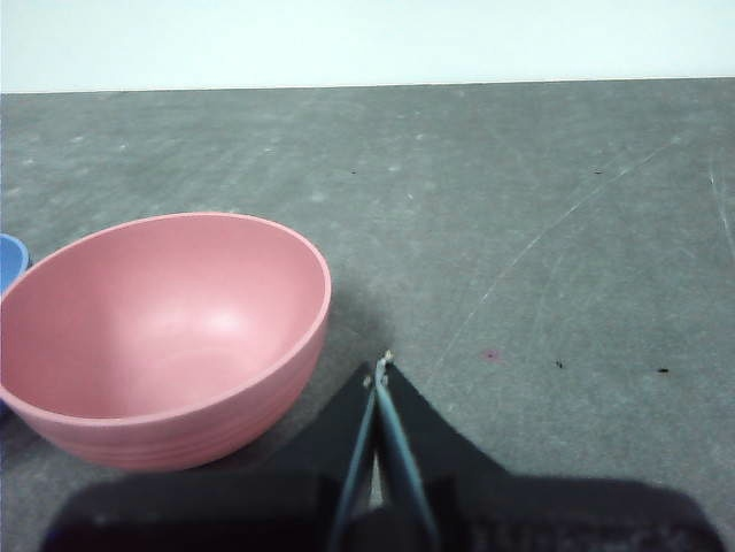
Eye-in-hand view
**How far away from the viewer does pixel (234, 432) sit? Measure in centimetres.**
20.1

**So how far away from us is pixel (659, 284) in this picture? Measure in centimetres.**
33.4

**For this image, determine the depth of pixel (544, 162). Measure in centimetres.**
49.2

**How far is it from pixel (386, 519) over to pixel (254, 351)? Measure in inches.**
8.8

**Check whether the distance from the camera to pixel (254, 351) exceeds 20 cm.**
yes

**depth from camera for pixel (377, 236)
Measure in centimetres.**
40.5

